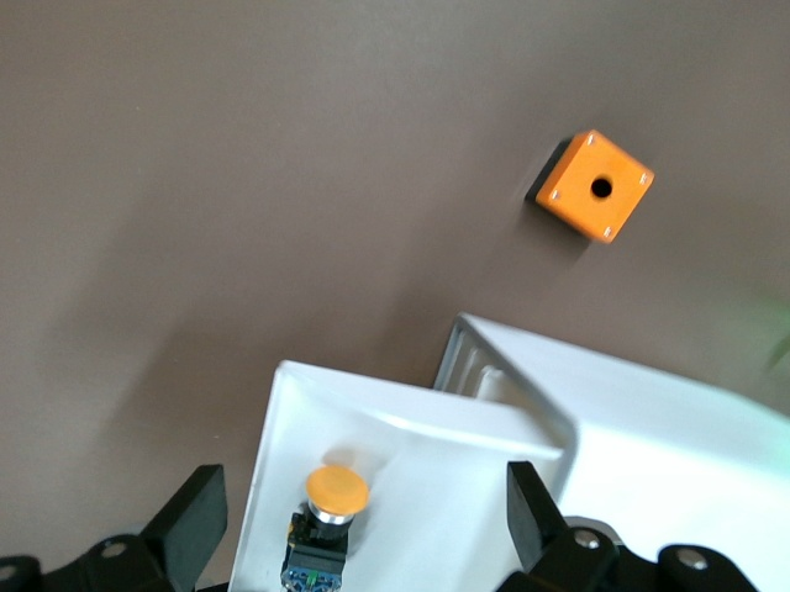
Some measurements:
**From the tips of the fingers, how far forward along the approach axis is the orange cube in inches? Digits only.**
11.5

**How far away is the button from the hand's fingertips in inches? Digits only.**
5.5

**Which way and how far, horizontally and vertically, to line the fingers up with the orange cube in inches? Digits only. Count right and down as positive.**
(7.7, -5.2)

